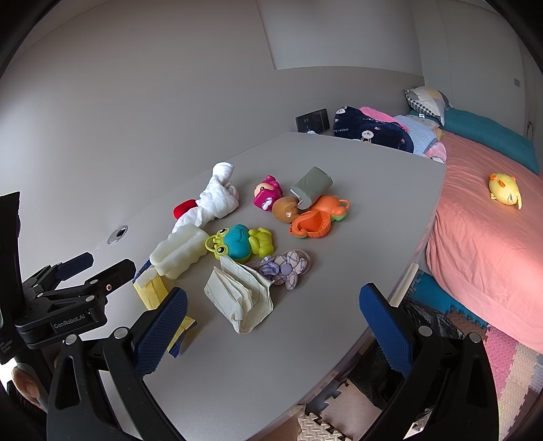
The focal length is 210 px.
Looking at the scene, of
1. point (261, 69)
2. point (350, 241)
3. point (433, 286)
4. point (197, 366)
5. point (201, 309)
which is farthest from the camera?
point (433, 286)

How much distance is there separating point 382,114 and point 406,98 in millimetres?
1156

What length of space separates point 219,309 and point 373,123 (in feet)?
2.32

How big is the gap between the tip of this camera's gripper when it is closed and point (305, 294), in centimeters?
7.8

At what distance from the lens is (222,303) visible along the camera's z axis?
7.55 inches

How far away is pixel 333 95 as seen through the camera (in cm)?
69.2

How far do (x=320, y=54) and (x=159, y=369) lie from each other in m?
0.95

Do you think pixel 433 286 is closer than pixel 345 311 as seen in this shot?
No

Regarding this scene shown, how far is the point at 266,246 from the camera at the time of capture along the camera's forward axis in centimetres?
24.0

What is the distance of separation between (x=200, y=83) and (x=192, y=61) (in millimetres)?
66

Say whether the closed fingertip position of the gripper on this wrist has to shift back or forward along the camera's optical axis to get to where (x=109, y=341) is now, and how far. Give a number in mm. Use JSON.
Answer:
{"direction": "back", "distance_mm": 75}

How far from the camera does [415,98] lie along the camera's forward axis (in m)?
1.14

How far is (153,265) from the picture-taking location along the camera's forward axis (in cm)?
23.3

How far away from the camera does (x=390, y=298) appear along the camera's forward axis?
0.17 meters

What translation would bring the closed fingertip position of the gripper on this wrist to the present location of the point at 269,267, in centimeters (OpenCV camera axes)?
(-0.4, 0.2, 8.4)

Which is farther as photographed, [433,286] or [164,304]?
[433,286]

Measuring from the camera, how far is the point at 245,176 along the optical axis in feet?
1.39

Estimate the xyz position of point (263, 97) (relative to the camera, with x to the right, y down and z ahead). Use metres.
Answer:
(-0.025, -0.384, 0.521)

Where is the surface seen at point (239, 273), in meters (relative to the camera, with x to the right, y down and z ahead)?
(-0.033, 0.044, 0.204)

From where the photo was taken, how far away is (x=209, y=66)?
0.38 metres

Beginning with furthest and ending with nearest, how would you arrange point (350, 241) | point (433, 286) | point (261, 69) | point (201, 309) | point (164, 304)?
1. point (433, 286)
2. point (261, 69)
3. point (350, 241)
4. point (201, 309)
5. point (164, 304)

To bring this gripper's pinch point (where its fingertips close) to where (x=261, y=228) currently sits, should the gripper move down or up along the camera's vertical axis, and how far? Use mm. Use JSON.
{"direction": "up", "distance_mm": 39}

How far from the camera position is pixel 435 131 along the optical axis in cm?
99.2

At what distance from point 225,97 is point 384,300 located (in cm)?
55.5

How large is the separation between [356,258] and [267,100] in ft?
1.75

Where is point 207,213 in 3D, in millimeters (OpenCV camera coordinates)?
(-96, -24, 304)

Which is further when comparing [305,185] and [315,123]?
[315,123]
